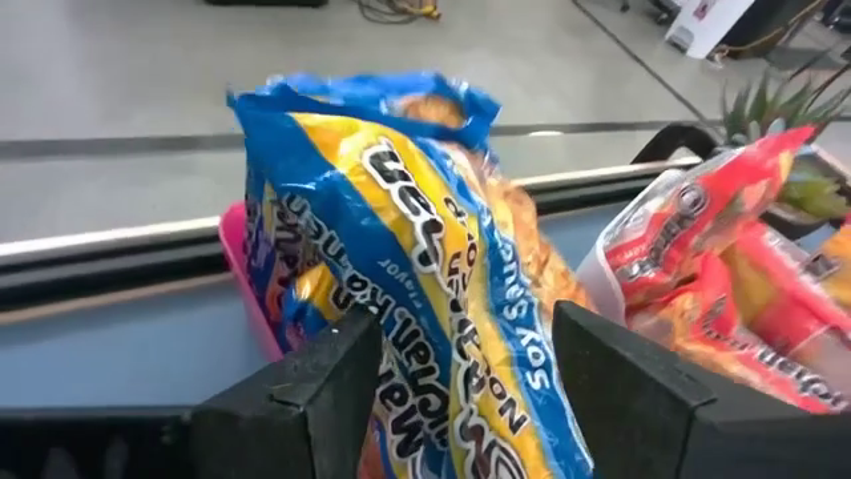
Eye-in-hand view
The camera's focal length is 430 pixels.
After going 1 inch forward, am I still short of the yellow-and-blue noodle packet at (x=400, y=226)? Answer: Nope
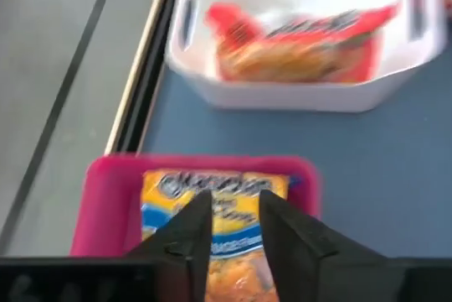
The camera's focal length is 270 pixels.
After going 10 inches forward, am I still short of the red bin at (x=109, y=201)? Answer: Nope
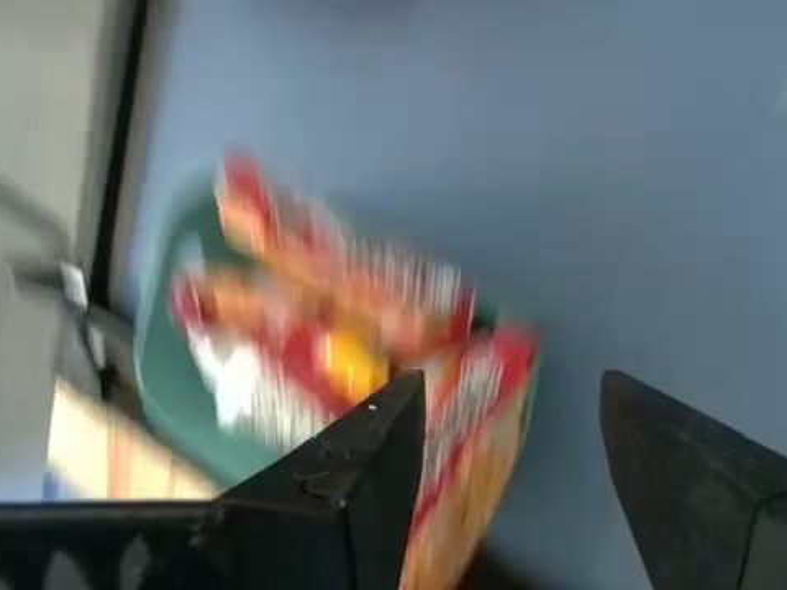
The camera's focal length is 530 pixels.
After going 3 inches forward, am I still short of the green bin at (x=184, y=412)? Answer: Yep
